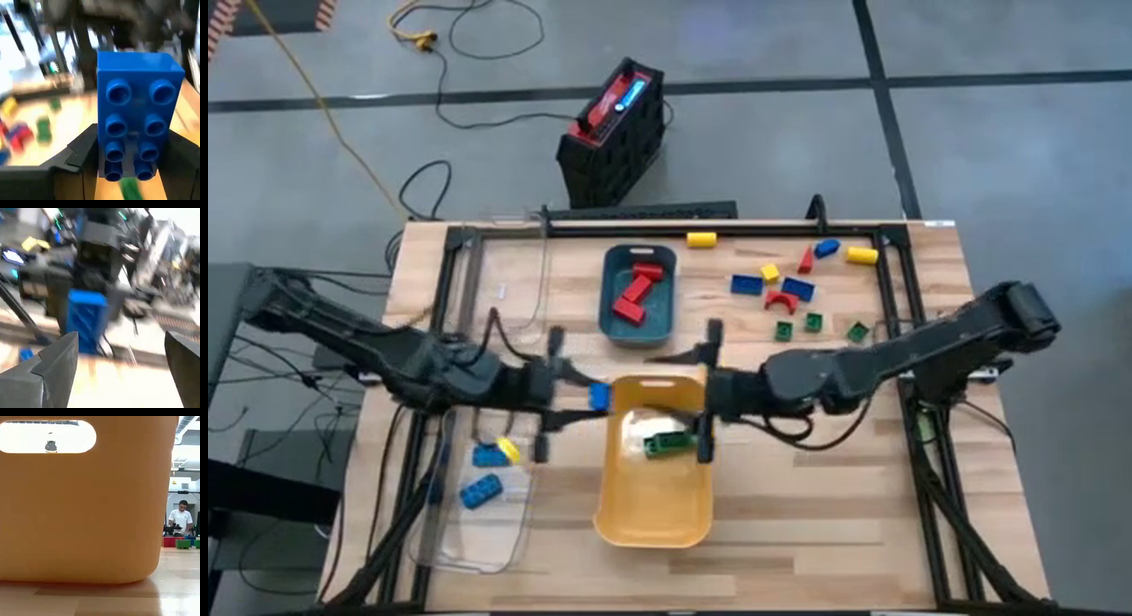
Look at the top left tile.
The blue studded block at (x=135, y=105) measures 3.1 cm across.
